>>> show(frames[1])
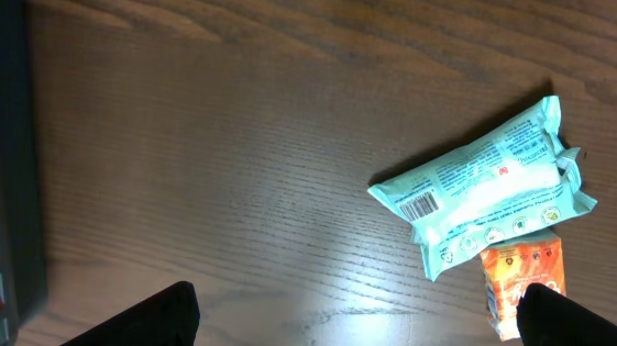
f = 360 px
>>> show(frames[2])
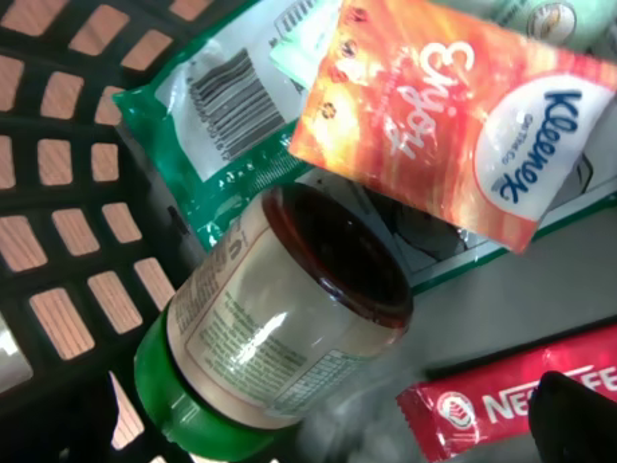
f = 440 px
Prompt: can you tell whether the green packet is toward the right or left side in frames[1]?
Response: right

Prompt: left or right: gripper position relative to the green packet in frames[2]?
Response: right

